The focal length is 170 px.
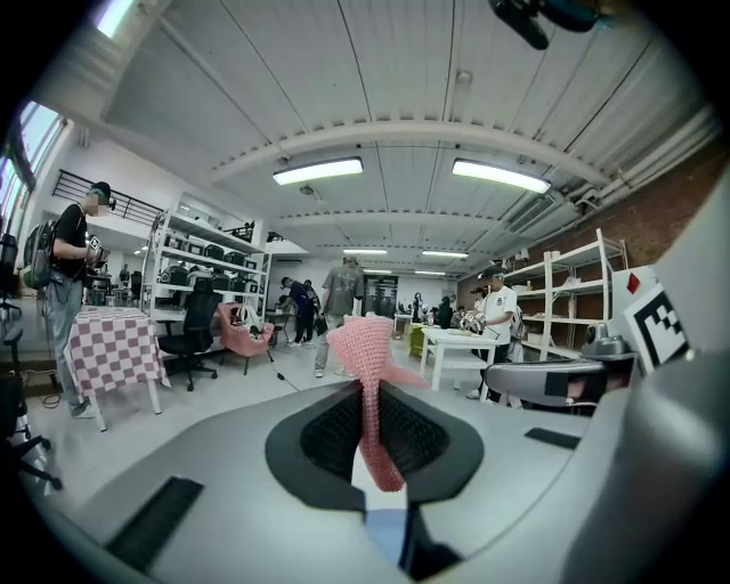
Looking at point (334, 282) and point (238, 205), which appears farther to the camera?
point (238, 205)

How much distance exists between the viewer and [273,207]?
10.429 ft

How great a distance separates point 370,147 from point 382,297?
14.159ft

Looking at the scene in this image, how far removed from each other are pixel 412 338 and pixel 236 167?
4001mm

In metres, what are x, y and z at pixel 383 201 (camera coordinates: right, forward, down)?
(0.305, 2.932, -1.714)

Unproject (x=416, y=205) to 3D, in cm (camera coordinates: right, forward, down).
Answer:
(92.4, 293.7, -165.2)

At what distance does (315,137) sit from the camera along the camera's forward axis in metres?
1.499

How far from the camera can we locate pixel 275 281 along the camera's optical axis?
18.454 ft

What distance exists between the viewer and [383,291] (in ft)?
18.398

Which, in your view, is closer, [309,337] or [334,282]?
[334,282]

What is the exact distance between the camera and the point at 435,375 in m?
1.400

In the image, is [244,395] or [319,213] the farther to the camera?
[319,213]

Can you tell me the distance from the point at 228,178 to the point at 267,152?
119.3cm

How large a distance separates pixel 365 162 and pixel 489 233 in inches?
121.69

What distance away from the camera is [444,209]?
9.523 feet

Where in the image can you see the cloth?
(371, 343)

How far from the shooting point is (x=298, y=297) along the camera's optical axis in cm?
342.0

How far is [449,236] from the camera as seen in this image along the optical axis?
3.941 m
